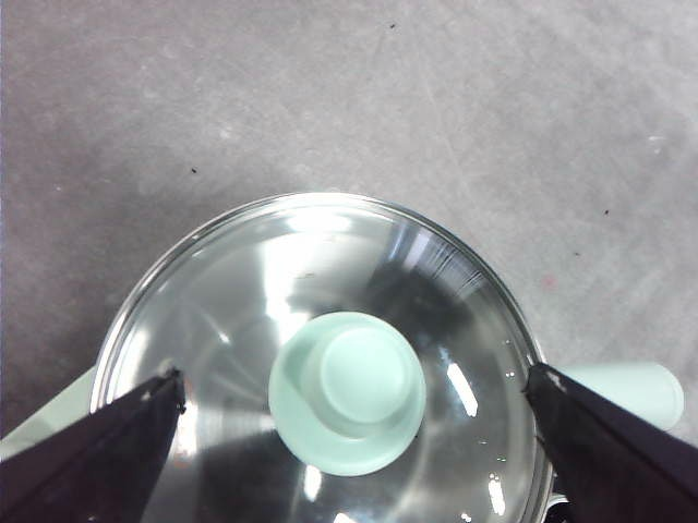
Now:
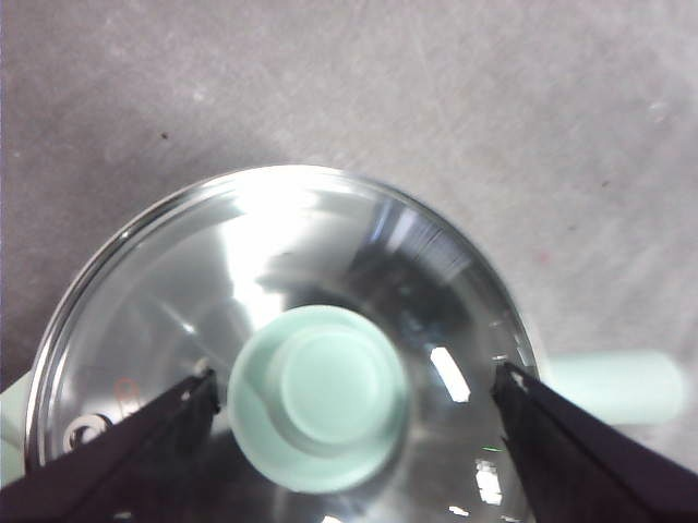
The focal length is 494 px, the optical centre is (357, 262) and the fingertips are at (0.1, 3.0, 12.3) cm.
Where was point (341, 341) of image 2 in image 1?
[371, 337]
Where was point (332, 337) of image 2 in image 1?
[362, 333]
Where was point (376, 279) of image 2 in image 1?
[393, 296]
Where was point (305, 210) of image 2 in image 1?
[329, 233]
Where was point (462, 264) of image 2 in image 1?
[477, 282]
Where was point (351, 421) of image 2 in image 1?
[381, 403]
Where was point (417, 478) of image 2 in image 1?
[437, 467]
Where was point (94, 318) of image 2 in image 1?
[147, 325]
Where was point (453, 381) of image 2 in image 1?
[462, 389]
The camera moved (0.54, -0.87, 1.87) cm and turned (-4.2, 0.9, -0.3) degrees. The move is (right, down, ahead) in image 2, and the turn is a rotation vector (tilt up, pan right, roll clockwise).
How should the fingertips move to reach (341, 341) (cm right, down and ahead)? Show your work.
Match in image 1: (371, 337)
Lens distortion: small
Without the rotation = (371, 337) rotated by (4.2, -0.9, 0.3) degrees = (363, 300)
Parallax in y = 300 - 341 = -41 px
Pixels from centre = 300 - 262 = 38 px
Depth = (focal length * move down - pixels from centre * move ahead) / parallax = (494 * (-0.87) - 38 * 1.87) / (-41) = (-429.78 - 71.06) / (-41) = -500.84 / (-41) = 12.2 cm
Right of the camera = (x - centre x) * depth / focal length = (341 - 357) * 12.2 / 494 = -0.4 cm
Down from the camera = (y - centre y) * depth / focal length = (341 - 262) * 12.2 / 494 = 2.0 cm
From the fingertips = (right, down, depth) - fingertips = (-0.4, 2.0, 12.2) - (0.1, 3.0, 12.3) = (-0.5, -1.0, -0.1) cm
Would the fingertips close on that exact spot? yes
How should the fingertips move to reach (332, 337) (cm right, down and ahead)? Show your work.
Match in image 1: (362, 333)
Lens distortion: small
Without the rotation = (362, 333) rotated by (4.2, -0.9, 0.3) degrees = (354, 296)
Parallax in y = 296 - 337 = -41 px
Pixels from centre = 296 - 262 = 34 px
Depth = (focal length * move down - pixels from centre * move ahead) / parallax = (494 * (-0.87) - 34 * 1.87) / (-41) = (-429.78 - 63.58) / (-41) = -493.36 / (-41) = 12.0 cm
Right of the camera = (x - centre x) * depth / focal length = (332 - 357) * 12.0 / 494 = -0.6 cm
Down from the camera = (y - centre y) * depth / focal length = (337 - 262) * 12.0 / 494 = 1.8 cm
From the fingertips = (right, down, depth) - fingertips = (-0.6, 1.8, 12.0) - (0.1, 3.0, 12.3) = (-0.7, -1.2, -0.3) cm
Would the fingertips close on that exact spot? maybe
